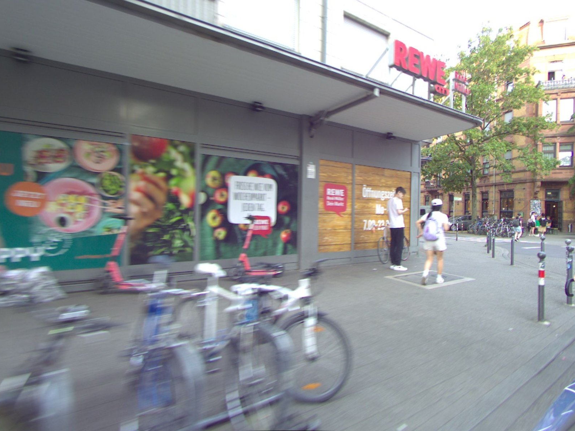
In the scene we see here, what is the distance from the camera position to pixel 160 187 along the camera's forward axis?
20.5ft

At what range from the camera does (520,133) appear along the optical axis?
32379 mm

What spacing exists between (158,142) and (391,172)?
249 inches

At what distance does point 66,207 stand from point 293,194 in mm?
4292

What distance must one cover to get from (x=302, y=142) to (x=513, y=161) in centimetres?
2746

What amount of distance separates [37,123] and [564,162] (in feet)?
106

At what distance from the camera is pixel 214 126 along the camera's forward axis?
268 inches

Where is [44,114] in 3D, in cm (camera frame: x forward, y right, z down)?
(528, -358, -144)

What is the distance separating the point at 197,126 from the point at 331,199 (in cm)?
361

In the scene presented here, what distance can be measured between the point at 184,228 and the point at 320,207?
3.28m

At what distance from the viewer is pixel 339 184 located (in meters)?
8.75

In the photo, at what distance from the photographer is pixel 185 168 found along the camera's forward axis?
6.52 metres

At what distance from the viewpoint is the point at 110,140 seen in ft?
19.0

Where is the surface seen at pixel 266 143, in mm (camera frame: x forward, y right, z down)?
(7472, -433, -1457)

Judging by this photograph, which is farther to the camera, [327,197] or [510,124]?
[510,124]

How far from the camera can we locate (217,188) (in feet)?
22.7

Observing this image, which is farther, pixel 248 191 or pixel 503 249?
pixel 503 249

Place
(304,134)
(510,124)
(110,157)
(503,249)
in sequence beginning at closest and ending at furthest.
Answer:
1. (110,157)
2. (304,134)
3. (503,249)
4. (510,124)

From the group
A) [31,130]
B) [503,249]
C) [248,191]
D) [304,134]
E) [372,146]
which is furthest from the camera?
[503,249]

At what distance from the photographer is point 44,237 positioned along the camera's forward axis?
209 inches

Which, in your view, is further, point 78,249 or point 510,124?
point 510,124

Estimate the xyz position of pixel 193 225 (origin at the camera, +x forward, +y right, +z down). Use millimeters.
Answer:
(6653, -1742, 173)

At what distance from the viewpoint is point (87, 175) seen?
563 cm
